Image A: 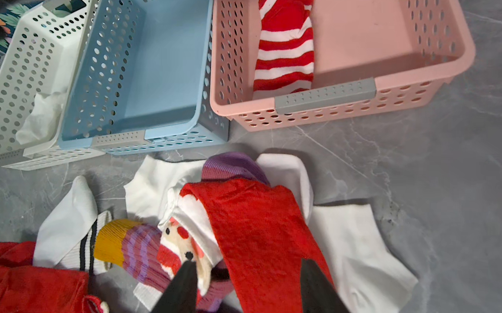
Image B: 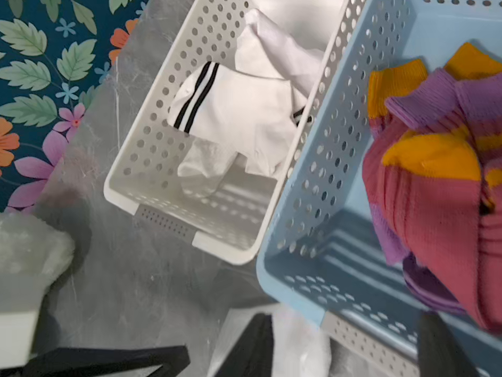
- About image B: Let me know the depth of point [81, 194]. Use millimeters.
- around 586 millimeters
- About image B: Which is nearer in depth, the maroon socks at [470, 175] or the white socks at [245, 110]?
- the maroon socks
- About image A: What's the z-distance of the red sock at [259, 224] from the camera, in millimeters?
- around 236 millimeters
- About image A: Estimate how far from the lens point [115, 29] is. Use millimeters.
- around 376 millimeters
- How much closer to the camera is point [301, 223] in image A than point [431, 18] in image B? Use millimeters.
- 79 millimeters
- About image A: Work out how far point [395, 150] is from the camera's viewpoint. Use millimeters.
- around 251 millimeters
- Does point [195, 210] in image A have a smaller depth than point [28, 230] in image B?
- yep
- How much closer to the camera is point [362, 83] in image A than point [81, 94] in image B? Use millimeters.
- 515 millimeters
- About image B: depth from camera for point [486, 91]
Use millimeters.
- around 255 millimeters
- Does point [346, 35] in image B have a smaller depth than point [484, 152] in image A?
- nope
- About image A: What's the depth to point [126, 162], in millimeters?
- around 368 millimeters
